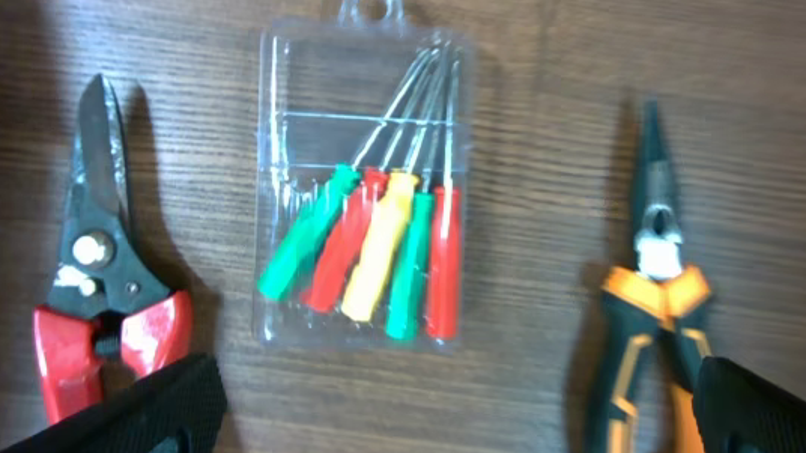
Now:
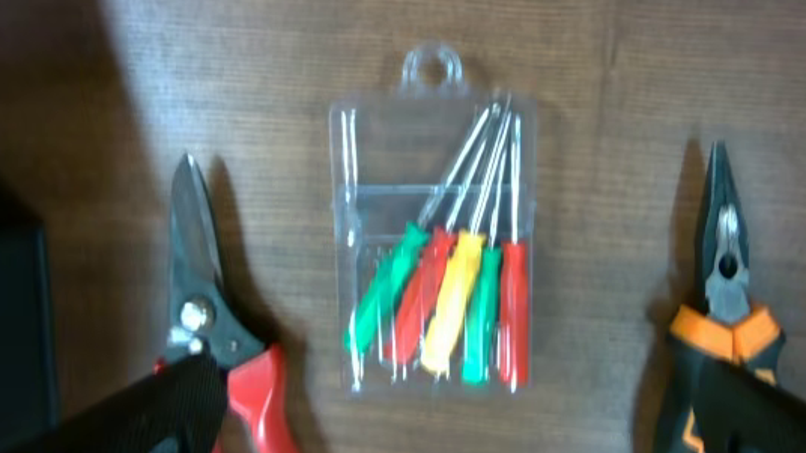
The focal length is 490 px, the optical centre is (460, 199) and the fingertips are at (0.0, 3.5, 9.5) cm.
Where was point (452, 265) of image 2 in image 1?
[381, 208]
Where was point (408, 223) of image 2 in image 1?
[338, 162]
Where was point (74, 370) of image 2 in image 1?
out of view
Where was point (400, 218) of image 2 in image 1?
[330, 156]
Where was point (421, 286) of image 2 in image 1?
[347, 228]
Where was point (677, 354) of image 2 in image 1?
[610, 310]
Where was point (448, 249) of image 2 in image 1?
[378, 191]
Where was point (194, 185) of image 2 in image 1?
[106, 109]
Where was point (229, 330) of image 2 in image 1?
[129, 271]
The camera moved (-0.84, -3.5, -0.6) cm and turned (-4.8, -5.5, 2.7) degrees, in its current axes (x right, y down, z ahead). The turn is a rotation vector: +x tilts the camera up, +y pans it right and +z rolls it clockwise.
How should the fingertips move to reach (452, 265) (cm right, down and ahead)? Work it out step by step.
Same point in image 1: (381, 208)
Lens distortion: small
Without the rotation = (381, 208) rotated by (4.8, 5.5, -2.7) degrees = (428, 170)
Disparity in y = 170 − 265 = -95 px
Pixels from centre = 170 − 199 = -29 px
Depth = (focal length × move down − pixels from centre × move ahead) / disparity = (490 × (-3.5) − (-29) × (-0.6)) / (-95) = (-1715 − 17.4) / (-95) = -1732.4 / (-95) = 18.2 cm
Right of the camera = (x − centre x) × depth / focal length = (452 − 460) × 18.2 / 490 = -0.3 cm
Down from the camera = (y − centre y) × depth / focal length = (265 − 199) × 18.2 / 490 = 2.5 cm
From the fingertips = (right, down, depth) − fingertips = (-0.3, 2.5, 18.2) − (0.0, 3.5, 9.5) = (-0.3, -1.0, 8.7) cm
Would the fingertips close on that exact spot? no
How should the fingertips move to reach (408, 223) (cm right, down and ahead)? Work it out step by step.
Same point in image 1: (338, 162)
Lens distortion: small
Without the rotation = (338, 162) rotated by (4.8, 5.5, -2.7) degrees = (384, 126)
Disparity in y = 126 − 223 = -97 px
Pixels from centre = 126 − 199 = -73 px
Depth = (focal length × move down − pixels from centre × move ahead) / disparity = (490 × (-3.5) − (-73) × (-0.6)) / (-97) = (-1715 − 43.8) / (-97) = -1758.8 / (-97) = 18.1 cm
Right of the camera = (x − centre x) × depth / focal length = (408 − 460) × 18.1 / 490 = -1.9 cm
Down from the camera = (y − centre y) × depth / focal length = (223 − 199) × 18.1 / 490 = 0.9 cm
From the fingertips = (right, down, depth) − fingertips = (-1.9, 0.9, 18.1) − (0.0, 3.5, 9.5) = (-1.9, -2.6, 8.6) cm
Would the fingertips close on that exact spot? no
